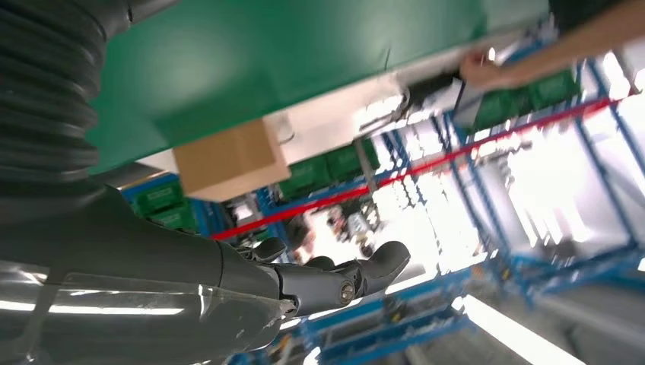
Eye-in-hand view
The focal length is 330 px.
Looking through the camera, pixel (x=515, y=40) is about 0.751 m away.
